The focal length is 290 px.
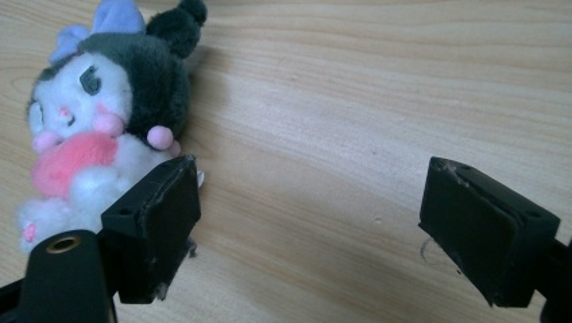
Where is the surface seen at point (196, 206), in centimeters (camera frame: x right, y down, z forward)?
(-2.9, 1.5, 9.5)

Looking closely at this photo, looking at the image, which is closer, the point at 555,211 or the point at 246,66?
the point at 555,211

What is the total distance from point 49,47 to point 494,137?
270 millimetres

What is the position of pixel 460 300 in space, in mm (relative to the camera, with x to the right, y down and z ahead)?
(69, 55, 114)

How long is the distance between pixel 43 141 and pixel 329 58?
13.8 centimetres

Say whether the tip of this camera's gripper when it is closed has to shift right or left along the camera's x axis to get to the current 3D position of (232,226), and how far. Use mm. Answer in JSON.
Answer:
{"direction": "left", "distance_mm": 33}

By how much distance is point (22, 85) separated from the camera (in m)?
0.186

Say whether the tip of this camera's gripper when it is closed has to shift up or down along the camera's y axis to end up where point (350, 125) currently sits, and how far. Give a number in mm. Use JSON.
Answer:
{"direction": "up", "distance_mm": 24}

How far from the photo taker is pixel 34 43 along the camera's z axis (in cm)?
19.8

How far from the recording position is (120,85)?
11.4 centimetres

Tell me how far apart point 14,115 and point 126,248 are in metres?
0.180

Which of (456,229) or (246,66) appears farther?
(246,66)

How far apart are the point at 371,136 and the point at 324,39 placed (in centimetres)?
6.6

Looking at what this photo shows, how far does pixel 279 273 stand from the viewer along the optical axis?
0.126m

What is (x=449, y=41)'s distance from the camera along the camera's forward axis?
0.156 m

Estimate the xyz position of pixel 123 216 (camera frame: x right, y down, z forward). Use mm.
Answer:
(-35, 12, 62)

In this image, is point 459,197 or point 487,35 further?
point 487,35

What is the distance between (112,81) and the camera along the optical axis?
0.374ft

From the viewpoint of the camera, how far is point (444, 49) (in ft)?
0.507

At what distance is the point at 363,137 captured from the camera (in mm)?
143

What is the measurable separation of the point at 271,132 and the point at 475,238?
0.101 meters

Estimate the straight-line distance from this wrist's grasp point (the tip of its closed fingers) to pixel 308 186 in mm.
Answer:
26

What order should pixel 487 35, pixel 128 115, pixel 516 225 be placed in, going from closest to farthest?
pixel 516 225, pixel 128 115, pixel 487 35

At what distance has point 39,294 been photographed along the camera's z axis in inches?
1.93

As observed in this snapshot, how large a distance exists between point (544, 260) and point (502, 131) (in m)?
0.092

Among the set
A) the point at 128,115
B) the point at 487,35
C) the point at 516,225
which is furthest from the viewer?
the point at 487,35

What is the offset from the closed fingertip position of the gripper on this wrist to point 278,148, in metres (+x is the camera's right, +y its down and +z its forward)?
(-0.012, -0.013, 0.035)
